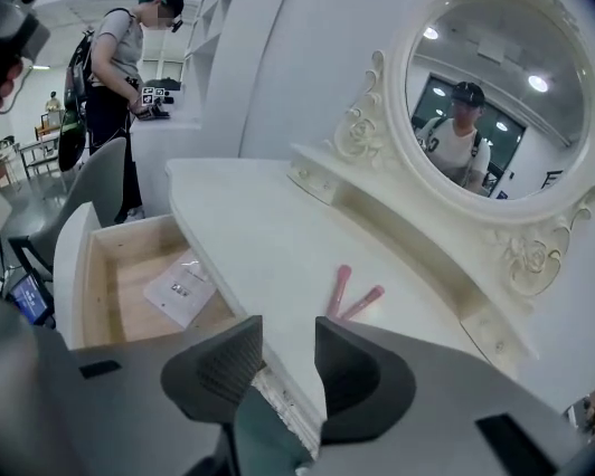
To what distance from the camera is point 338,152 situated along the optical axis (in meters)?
0.453

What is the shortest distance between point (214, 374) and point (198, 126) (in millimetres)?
1030

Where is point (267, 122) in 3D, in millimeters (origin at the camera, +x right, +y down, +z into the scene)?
(-141, -566, 718)

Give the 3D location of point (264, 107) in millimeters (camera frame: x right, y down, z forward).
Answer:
(-160, -655, 710)

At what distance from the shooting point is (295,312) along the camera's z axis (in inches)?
6.76

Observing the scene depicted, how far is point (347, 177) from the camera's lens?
338 millimetres

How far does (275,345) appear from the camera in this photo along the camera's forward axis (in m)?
0.140

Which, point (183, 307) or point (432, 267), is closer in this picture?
point (183, 307)

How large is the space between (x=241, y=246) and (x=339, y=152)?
0.400m

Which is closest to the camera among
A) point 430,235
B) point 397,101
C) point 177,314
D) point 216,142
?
point 177,314

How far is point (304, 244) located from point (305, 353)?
15.7 cm

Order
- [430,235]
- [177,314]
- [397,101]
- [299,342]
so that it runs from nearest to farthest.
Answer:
[299,342]
[177,314]
[430,235]
[397,101]

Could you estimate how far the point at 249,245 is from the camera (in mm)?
222

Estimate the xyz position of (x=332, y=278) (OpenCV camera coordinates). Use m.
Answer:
(0.048, 0.056, 0.227)

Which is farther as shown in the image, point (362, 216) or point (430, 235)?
point (362, 216)

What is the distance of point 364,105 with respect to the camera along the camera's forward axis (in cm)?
36.4

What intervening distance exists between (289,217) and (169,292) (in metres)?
0.260

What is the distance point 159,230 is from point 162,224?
0.017 m

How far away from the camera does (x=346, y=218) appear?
38.6 cm

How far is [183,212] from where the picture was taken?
224 millimetres

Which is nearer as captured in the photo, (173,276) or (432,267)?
(173,276)

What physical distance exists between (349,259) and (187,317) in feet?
0.936

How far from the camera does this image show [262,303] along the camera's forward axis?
0.546ft
